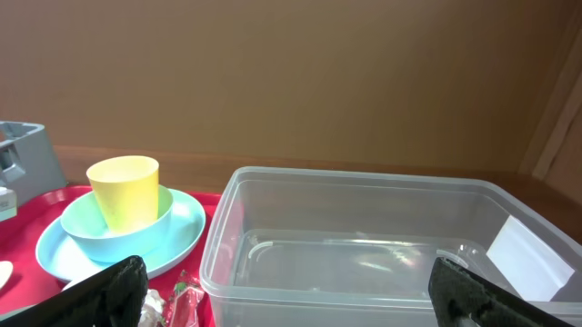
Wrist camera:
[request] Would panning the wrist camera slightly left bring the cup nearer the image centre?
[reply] yes
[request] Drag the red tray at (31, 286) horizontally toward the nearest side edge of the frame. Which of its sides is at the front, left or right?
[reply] left
